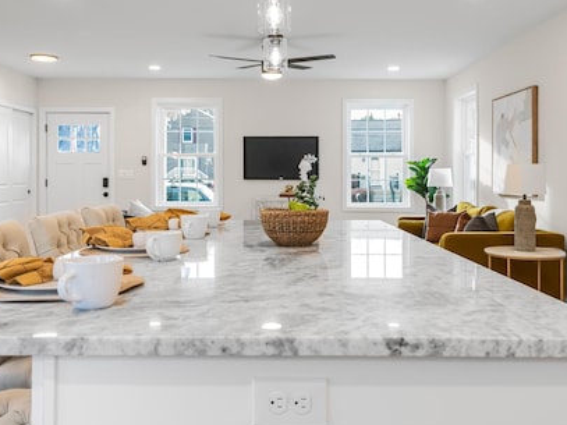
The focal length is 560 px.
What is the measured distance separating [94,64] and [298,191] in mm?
5351

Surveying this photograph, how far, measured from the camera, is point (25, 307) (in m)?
1.02

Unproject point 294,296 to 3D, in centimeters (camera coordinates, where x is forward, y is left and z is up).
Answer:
(112, -2, -16)

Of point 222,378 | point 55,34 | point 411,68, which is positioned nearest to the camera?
point 222,378

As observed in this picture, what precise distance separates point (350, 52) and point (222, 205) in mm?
2843

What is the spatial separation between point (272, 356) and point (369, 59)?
5921mm

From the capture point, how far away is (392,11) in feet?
14.8

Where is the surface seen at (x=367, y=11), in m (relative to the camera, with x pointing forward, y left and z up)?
(4.52, -0.68, 1.64)

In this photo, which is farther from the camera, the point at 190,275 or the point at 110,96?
the point at 110,96

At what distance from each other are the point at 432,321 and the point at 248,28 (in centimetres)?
453

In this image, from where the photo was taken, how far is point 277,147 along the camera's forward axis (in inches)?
299

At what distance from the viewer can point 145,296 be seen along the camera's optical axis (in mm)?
1120

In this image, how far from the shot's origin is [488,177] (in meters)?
6.04

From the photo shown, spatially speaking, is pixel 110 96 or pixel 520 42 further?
pixel 110 96

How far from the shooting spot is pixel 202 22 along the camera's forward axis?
481 centimetres

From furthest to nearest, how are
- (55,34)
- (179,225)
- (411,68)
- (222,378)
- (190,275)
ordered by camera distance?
(411,68)
(55,34)
(179,225)
(190,275)
(222,378)

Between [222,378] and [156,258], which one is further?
[156,258]

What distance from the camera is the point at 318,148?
25.1 feet

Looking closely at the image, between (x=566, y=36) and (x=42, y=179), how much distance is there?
6.50m

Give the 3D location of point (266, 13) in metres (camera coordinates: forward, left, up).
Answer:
(2.14, 0.07, 0.77)

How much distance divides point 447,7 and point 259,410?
4.25 meters

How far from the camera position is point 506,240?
4460 mm

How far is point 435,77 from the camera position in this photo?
24.6 feet
